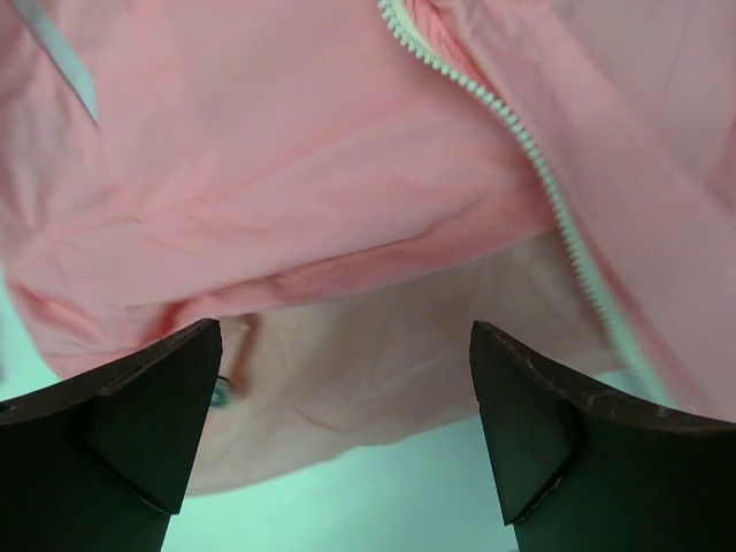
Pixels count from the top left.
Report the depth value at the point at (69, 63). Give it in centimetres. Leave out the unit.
20.0

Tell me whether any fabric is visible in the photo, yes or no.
Yes, there is fabric in view.

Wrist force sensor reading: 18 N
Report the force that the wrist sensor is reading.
The wrist force sensor reads 18 N.

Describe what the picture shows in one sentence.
Two dark gripper fingers reach toward a pink garment with a pale mint-coloured zipper, lying on a light surface.

